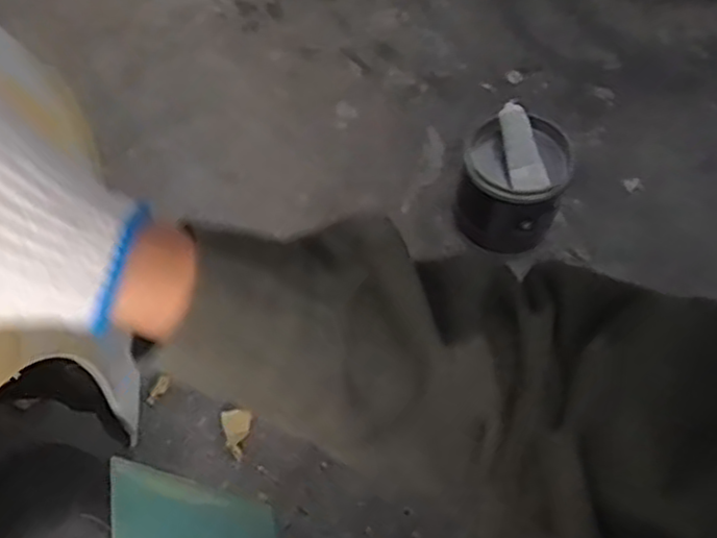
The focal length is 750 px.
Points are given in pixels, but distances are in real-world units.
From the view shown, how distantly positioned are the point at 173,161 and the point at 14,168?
0.998 metres

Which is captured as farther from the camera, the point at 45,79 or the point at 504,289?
the point at 45,79

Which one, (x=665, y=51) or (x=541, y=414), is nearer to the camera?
(x=541, y=414)

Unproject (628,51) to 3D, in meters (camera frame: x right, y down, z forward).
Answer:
(0.481, -0.387, 1.356)

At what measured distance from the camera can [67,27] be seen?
142.4 centimetres

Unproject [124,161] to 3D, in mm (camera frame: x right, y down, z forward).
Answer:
(-388, -179, 1224)

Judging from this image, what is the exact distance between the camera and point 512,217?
3.470 feet

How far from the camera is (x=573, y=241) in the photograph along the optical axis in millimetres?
1151

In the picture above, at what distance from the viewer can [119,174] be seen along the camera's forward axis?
3.859 feet

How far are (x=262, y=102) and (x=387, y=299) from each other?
1031 mm

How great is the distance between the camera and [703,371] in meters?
0.313

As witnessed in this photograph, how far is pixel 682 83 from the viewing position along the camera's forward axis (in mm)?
1320

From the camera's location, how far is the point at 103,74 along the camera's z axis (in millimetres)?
1351

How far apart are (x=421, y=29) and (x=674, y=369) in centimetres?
116.7

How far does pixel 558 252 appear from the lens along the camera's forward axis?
1127 mm

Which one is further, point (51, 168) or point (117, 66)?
point (117, 66)

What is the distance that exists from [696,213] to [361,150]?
0.532 m

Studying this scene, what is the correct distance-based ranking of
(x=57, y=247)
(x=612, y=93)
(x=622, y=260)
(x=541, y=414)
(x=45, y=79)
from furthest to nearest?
(x=612, y=93), (x=622, y=260), (x=45, y=79), (x=541, y=414), (x=57, y=247)

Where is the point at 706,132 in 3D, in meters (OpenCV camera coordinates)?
(0.576, -0.226, 1.269)

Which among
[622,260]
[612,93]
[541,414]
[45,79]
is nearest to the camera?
[541,414]

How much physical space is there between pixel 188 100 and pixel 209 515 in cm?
74.3

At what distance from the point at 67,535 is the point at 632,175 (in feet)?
3.276

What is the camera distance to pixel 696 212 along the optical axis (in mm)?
1187
